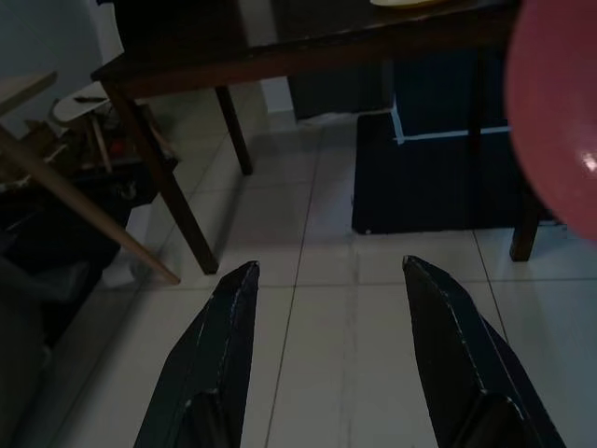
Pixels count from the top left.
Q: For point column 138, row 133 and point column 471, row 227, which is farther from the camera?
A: Point column 471, row 227.
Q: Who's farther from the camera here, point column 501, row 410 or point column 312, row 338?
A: Point column 312, row 338.
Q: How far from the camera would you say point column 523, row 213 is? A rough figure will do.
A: 92 centimeters.
